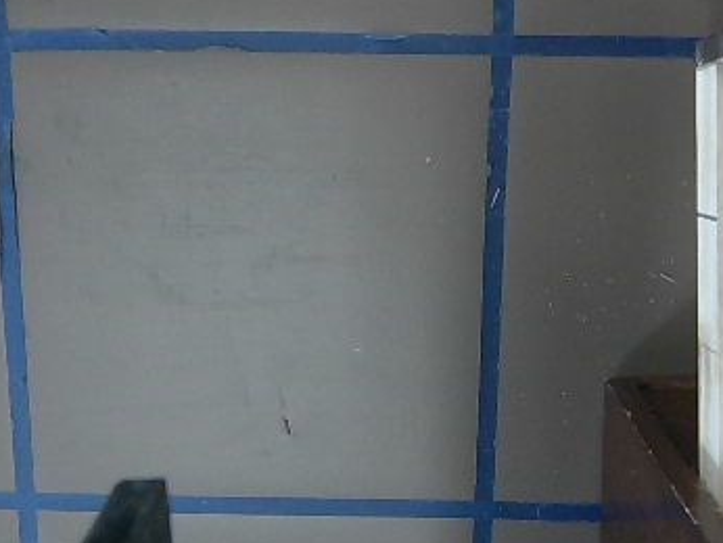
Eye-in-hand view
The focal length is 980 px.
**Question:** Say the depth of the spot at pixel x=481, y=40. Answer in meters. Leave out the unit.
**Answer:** 0.457

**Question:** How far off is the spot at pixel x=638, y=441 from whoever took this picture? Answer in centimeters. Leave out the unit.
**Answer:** 42.1

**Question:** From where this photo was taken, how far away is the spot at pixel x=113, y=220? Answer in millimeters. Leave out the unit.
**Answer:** 485

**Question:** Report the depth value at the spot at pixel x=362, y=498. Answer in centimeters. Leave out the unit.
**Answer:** 51.0

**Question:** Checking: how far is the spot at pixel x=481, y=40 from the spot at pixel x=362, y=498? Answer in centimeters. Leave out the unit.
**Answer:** 23.9

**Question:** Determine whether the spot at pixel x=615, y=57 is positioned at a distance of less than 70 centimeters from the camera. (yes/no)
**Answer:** Yes.

